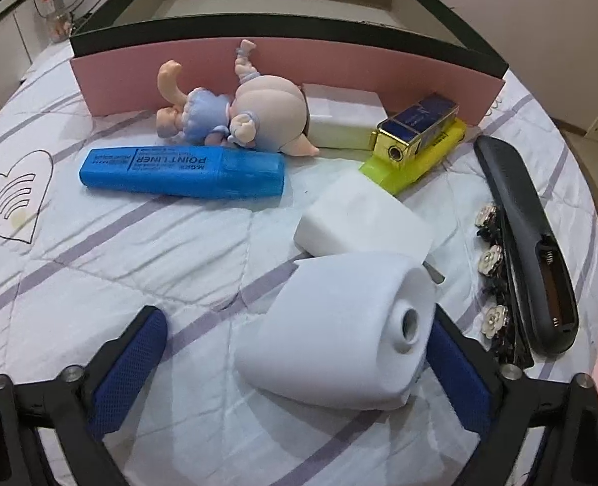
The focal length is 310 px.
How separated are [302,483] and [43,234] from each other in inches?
6.26

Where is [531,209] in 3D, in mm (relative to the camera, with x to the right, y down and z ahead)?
(144, -17, 147)

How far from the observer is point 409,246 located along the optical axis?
11.8cm

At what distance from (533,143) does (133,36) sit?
0.313 metres

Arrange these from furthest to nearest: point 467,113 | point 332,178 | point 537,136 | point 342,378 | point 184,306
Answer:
point 537,136, point 467,113, point 332,178, point 184,306, point 342,378

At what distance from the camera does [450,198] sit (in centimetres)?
15.7

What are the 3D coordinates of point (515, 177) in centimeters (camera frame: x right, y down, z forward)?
(14.2, -4.0, 16.0)

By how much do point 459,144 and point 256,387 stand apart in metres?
0.189

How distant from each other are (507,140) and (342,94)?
0.150m

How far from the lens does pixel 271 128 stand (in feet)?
0.445

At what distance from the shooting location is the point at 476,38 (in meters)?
0.170

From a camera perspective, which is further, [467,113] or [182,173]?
[467,113]

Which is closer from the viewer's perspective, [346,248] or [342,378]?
[342,378]

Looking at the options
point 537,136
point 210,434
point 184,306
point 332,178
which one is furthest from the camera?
point 537,136

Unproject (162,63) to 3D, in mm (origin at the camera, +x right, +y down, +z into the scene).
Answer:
(-75, -98, 135)

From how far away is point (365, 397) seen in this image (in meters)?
0.071

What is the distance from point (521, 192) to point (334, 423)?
0.168 m

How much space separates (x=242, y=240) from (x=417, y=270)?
0.075 m

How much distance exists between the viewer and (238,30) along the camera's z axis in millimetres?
127

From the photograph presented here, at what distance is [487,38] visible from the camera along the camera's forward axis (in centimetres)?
107.3

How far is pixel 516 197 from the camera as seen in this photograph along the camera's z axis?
0.492ft

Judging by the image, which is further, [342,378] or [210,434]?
[210,434]

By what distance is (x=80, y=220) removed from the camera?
119mm
